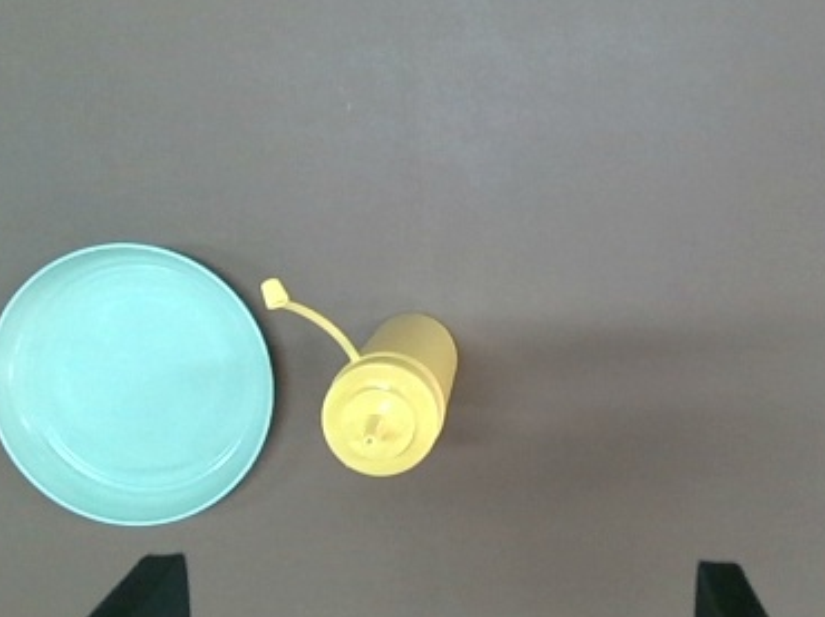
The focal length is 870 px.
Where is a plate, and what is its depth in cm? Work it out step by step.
Position in the image: (128, 364)
Edges: (27, 282), (232, 487)
Apparent span = √((232 − 27)² + (487 − 282)²) = 290 px
Actual span ≈ 19.8 cm
Depth = focal length × actual span ÷ apparent span = 870 × 19.8 ÷ 290 = 59.4 cm
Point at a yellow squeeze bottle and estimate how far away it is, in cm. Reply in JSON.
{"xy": [384, 408], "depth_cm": 44.3}
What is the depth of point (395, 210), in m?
0.601
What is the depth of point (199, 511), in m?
0.624
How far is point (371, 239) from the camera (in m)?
0.604
